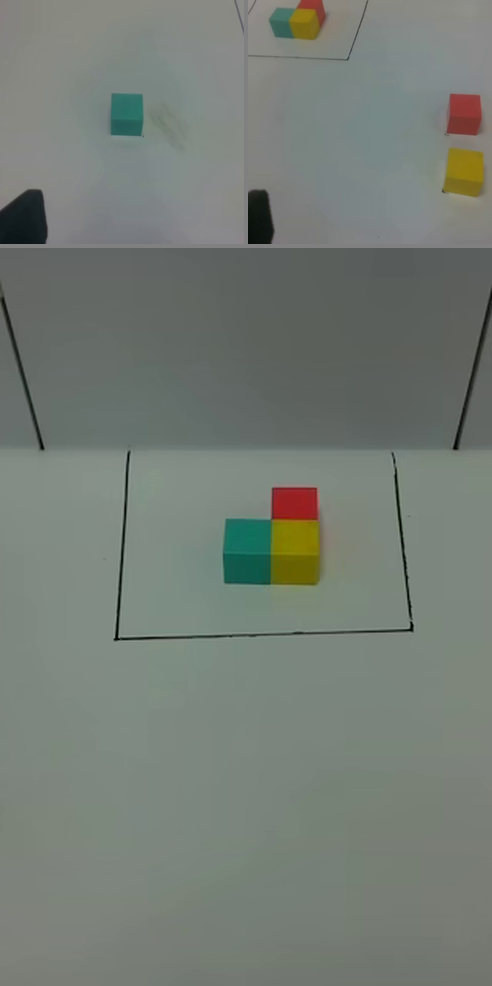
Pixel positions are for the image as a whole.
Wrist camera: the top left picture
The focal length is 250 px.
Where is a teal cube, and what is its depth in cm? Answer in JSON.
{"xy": [127, 114], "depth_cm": 27.5}
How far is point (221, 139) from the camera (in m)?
0.311
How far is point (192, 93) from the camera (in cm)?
34.4
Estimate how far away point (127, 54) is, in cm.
37.8
